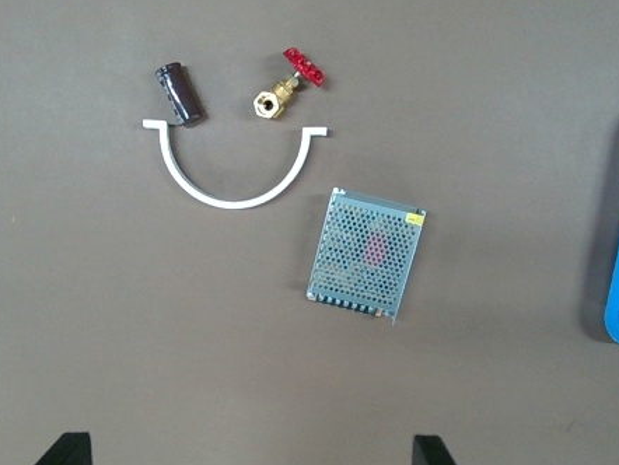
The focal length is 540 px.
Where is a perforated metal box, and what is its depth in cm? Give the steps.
Location: (370, 233)
Edges: (352, 308), (379, 200)
Size in the image = √((379 - 352)² + (308 - 200)²) = 111 px
Actual size ≈ 12.3 cm
Distance = focal length × actual size / size in the image = 540 × 12.3 / 111 = 59.8 cm
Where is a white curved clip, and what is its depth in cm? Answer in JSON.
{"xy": [161, 126], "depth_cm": 58.5}
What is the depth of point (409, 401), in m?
0.652
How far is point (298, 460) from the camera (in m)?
0.672
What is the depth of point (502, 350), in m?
0.636
